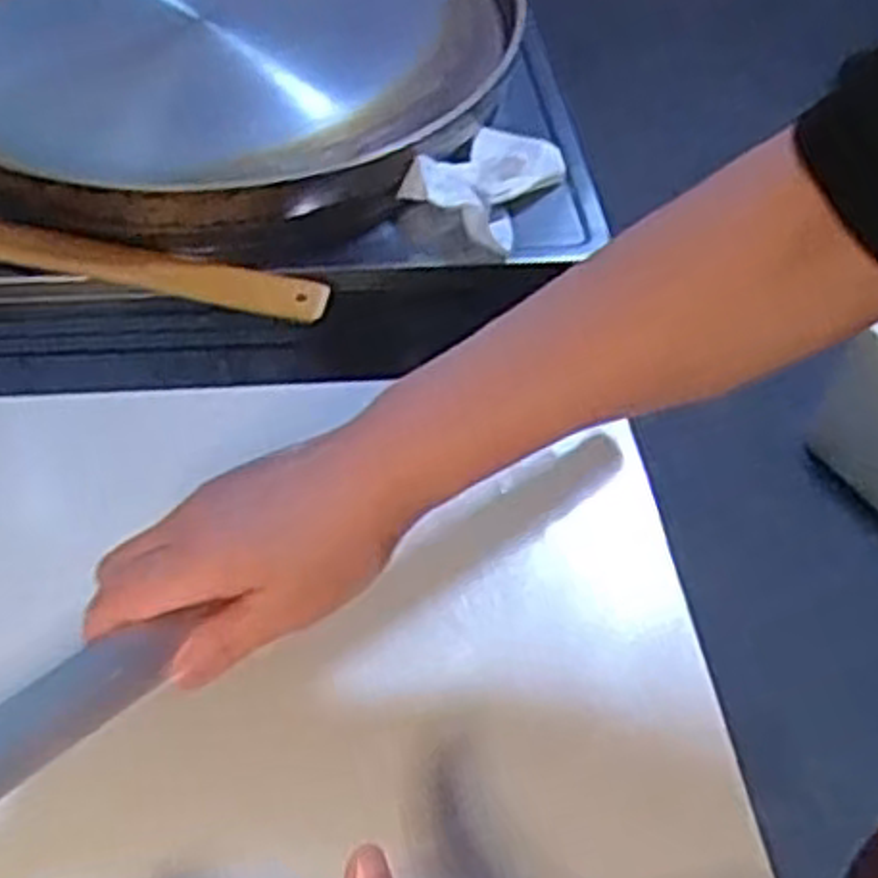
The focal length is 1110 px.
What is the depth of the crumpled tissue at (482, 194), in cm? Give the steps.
Endpoints: (403, 182), (564, 182)
True span ~ 13.0 cm
Span in the image = 564 - 403 = 161 px
Depth = focal length * true span / span in the image = 1110 * 13.0 / 161 = 89.6 cm
